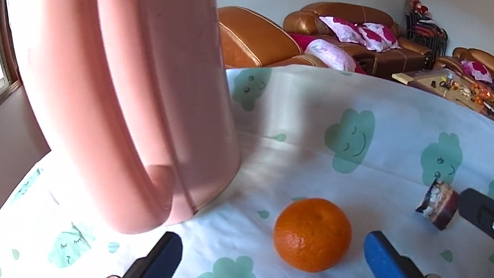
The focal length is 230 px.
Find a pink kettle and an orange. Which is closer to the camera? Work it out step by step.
Pink kettle: pixel (118, 73), depth ≈ 7.9 cm
Orange: pixel (311, 234), depth ≈ 11.6 cm
Compare the depths: 7.9 < 11.6
Answer: pink kettle
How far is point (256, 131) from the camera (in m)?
0.234
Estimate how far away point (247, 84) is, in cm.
23.2
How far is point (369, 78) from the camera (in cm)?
21.1
